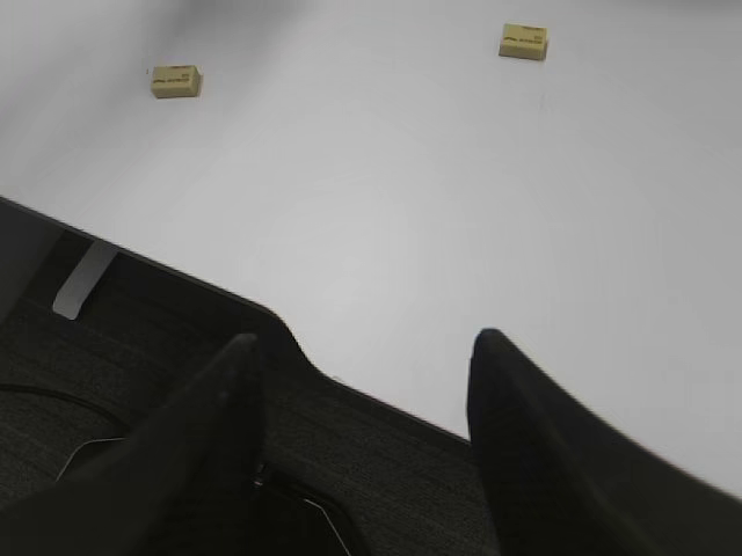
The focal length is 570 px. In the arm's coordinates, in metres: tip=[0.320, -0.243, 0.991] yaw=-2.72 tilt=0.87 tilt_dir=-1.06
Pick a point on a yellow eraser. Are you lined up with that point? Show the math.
Yellow eraser: pixel (522, 41)
Where the gripper would land if lowered vertically: (421, 504)
Offset right in the picture: about 0.098 m
Offset up in the picture: about 0.286 m
Picture right, in the arm's axes = (cos(yaw), sin(yaw)) = (cos(-2.72), sin(-2.72)) = (-0.912, -0.409)
Picture up, in the arm's axes = (-sin(yaw), cos(yaw)) = (0.409, -0.912)
Move = offset right * picture right + offset up * picture up = 0.098 * (-0.912, -0.409) + 0.286 * (0.409, -0.912) = (0.028, -0.301) m
Target = tip + move = (0.320, -0.243) + (0.028, -0.301) = (0.348, -0.544) m
Length of the move = sqrt(0.028^2 + (-0.301)^2) = 0.302 m
Lined up (within 0.02 m)? 0.302 >= 0.02, so no
